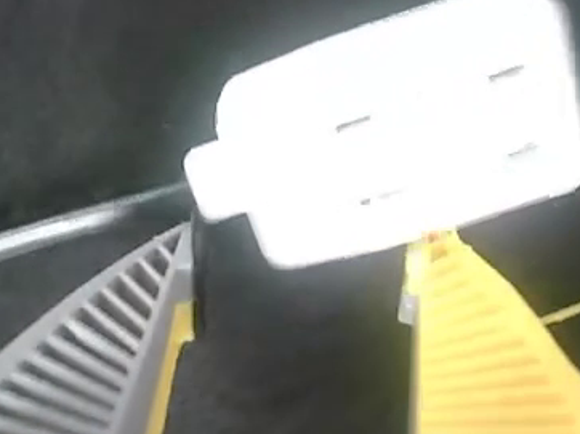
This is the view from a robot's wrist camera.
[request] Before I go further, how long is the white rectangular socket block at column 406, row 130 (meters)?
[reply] Roughly 0.058 m.
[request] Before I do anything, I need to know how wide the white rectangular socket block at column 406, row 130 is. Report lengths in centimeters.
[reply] Roughly 3.2 cm.
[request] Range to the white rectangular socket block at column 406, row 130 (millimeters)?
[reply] Roughly 102 mm.
